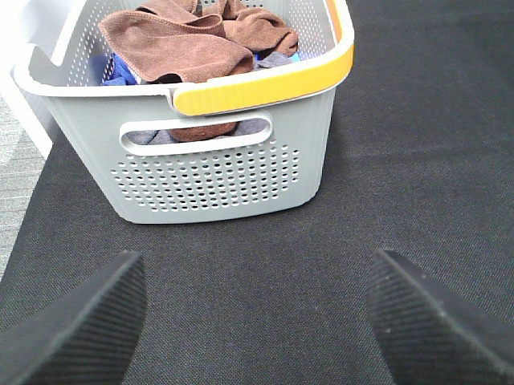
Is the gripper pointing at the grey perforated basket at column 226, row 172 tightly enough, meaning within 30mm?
No.
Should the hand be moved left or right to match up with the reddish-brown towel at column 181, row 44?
Left.
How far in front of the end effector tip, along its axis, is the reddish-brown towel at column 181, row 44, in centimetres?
Approx. 36.8cm.
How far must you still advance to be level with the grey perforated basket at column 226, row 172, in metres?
Approx. 0.236m.
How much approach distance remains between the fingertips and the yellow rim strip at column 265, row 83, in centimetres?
Approx. 18.3cm.
